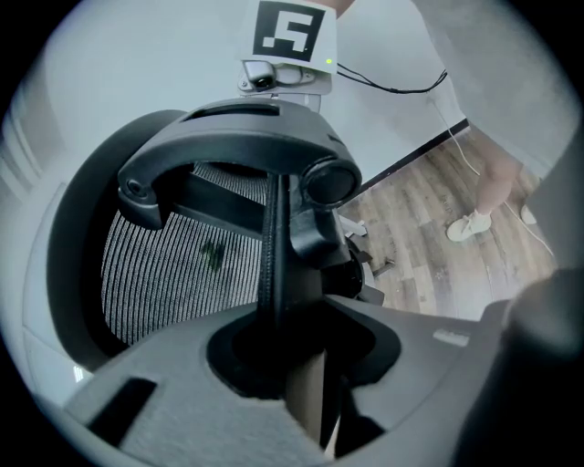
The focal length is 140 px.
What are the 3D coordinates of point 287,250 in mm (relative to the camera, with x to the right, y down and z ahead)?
(-3, 10, 77)

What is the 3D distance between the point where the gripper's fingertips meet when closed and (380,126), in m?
1.109

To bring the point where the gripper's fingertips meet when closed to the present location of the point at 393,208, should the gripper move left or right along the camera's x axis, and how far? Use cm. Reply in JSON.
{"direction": "right", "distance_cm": 76.2}

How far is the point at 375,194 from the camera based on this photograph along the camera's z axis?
3.517ft

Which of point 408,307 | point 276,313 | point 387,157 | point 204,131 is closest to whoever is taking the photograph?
point 204,131

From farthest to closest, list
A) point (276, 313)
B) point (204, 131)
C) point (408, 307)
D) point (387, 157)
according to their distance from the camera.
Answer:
1. point (387, 157)
2. point (408, 307)
3. point (276, 313)
4. point (204, 131)

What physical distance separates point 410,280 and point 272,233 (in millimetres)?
1056

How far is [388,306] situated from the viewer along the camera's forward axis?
79.3 cm

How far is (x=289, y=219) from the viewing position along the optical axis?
81 mm

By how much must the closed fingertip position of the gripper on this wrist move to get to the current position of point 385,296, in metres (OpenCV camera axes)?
(0.649, 0.406, 0.719)

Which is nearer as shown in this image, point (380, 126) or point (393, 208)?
point (380, 126)

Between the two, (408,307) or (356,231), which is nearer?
(408,307)

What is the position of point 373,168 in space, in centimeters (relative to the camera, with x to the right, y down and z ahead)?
(65.3, -52.9, 97.4)

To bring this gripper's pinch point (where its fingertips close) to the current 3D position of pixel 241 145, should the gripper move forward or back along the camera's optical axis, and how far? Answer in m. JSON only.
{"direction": "back", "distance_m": 0.062}

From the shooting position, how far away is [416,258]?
720 mm

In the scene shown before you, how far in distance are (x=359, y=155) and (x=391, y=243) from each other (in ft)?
2.316

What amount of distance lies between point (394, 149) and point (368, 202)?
48.7cm

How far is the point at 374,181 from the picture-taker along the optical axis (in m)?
1.070

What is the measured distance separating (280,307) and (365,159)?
119.4 centimetres

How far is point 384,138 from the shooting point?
0.747 m

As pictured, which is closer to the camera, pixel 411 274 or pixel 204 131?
pixel 204 131

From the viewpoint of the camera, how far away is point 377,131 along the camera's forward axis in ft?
2.380

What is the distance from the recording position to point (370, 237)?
1.041 m

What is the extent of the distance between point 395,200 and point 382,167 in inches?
11.42

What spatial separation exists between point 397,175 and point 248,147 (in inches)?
51.17

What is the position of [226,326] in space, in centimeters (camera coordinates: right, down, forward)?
(-3.3, 4.7, 5.6)

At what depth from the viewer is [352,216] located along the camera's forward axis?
1237 mm
